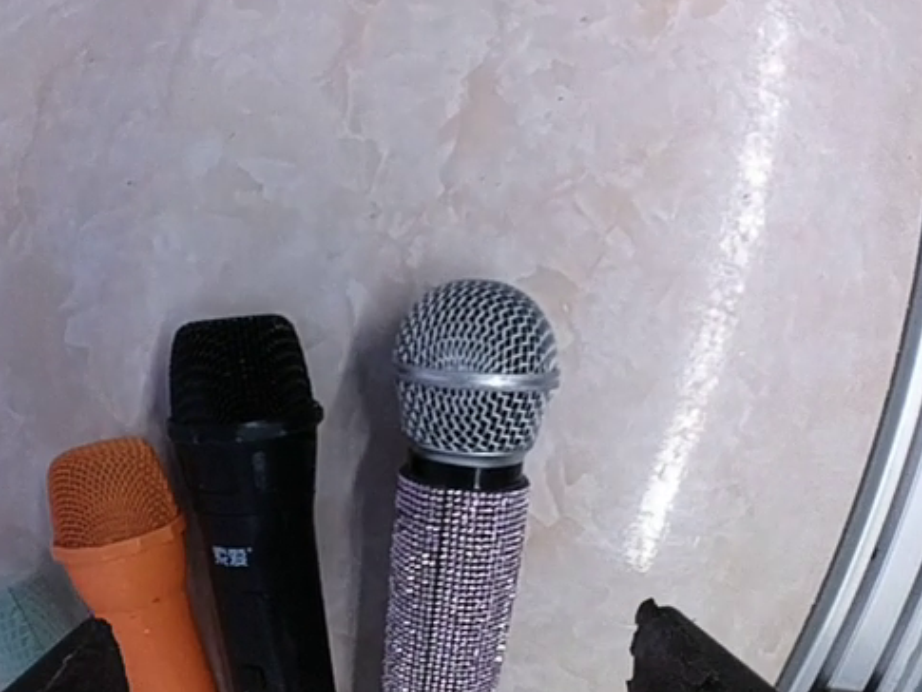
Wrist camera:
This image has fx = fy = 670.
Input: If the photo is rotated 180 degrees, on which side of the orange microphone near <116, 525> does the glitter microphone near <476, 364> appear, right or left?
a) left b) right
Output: a
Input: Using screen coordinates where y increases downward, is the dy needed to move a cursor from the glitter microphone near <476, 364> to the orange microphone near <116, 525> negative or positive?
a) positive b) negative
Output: a
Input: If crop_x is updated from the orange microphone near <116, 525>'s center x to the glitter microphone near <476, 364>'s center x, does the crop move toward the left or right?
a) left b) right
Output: b
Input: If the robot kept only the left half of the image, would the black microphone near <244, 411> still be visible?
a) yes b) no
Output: a
